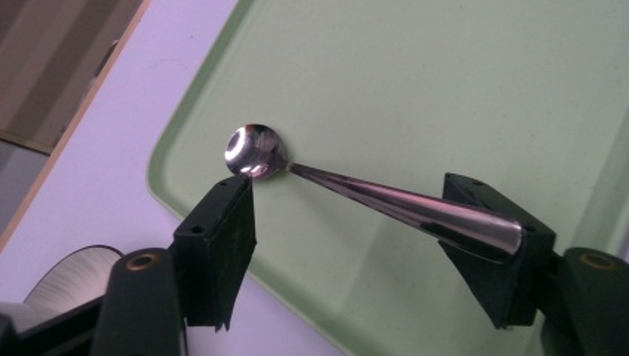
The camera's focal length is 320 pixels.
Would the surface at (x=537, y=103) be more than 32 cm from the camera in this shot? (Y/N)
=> N
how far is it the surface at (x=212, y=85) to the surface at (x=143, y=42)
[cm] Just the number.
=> 16.9
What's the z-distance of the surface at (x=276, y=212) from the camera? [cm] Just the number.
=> 18.1
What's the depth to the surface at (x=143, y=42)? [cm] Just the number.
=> 35.7
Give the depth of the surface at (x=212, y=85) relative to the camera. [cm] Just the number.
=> 25.6
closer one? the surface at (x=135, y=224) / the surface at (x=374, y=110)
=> surface at (x=374, y=110)
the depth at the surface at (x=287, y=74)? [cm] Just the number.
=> 21.6
